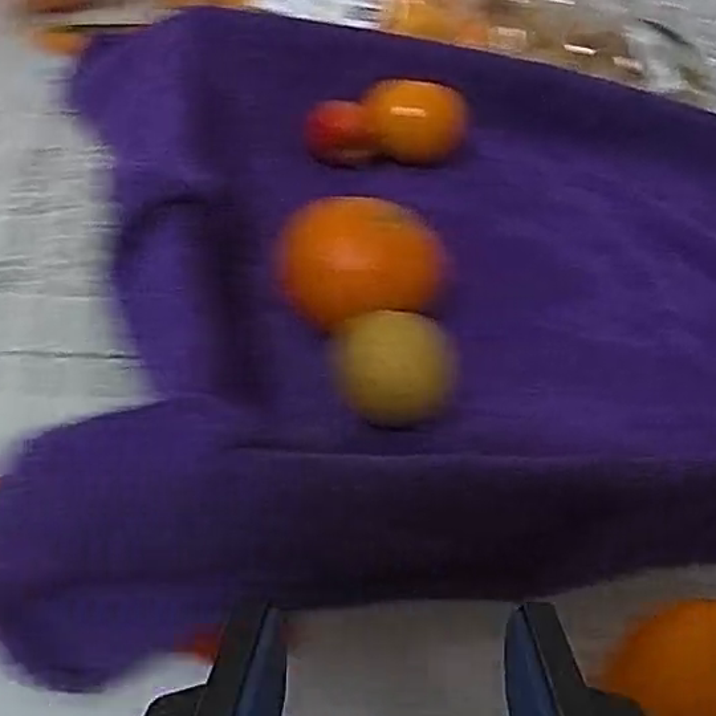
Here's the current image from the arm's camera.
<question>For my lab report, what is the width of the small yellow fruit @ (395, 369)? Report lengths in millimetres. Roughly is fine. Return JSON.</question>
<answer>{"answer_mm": 28}</answer>
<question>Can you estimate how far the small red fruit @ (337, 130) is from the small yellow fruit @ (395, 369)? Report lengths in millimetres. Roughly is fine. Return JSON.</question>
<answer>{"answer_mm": 119}</answer>
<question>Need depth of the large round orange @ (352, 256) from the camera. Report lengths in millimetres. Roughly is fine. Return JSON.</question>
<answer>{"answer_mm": 201}</answer>
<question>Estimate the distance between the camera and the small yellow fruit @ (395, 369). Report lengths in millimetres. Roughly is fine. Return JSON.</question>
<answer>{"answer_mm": 187}</answer>
